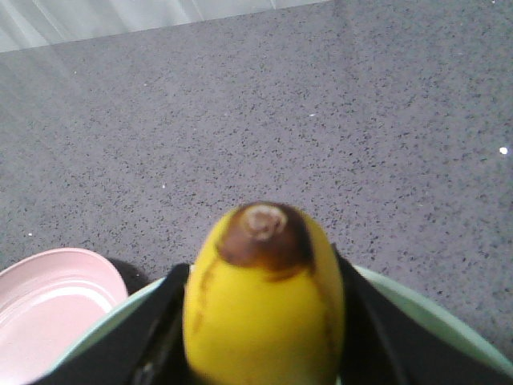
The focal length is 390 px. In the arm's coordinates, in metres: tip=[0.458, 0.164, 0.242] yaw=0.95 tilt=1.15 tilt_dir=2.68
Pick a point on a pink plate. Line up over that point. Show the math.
Pink plate: pixel (59, 290)
Spot straight below the gripper: (264, 291)
Error right in the image ≈ -0.209 m
Error up in the image ≈ 0.099 m
Image right, in the arm's axes = (cos(yaw), sin(yaw)) = (cos(0.95), sin(0.95)) = (0.582, 0.813)
Image up, in the arm's axes = (-sin(yaw), cos(yaw)) = (-0.813, 0.582)
Move = error right × image right + error up × image up = -0.209 × (0.582, 0.813) + 0.099 × (-0.813, 0.582) = (-0.202, -0.112) m
Goal = tip + move = (0.458, 0.164) + (-0.202, -0.112) = (0.256, 0.052) m
Length of the move = √((-0.202)² + (-0.112)²) = 0.231 m
Already lined up (within 0.02 m)? 0.231 ≥ 0.02, so no
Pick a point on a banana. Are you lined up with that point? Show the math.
Banana: pixel (264, 300)
Spot straight below the gripper: (264, 291)
Error right in the image ≈ 0.013 m
Error up in the image ≈ -0.024 m
Image right, in the arm's axes = (cos(yaw), sin(yaw)) = (cos(0.95), sin(0.95)) = (0.582, 0.813)
Image up, in the arm's axes = (-sin(yaw), cos(yaw)) = (-0.813, 0.582)
Move = error right × image right + error up × image up = 0.013 × (0.582, 0.813) + (-0.024) × (-0.813, 0.582) = (0.027, -0.003) m
Goal = tip + move = (0.458, 0.164) + (0.027, -0.003) = (0.485, 0.161) m
Length of the move = √(0.027² + (-0.003)²) = 0.027 m
Lined up (within 0.02 m)? 0.027 ≥ 0.02, so no
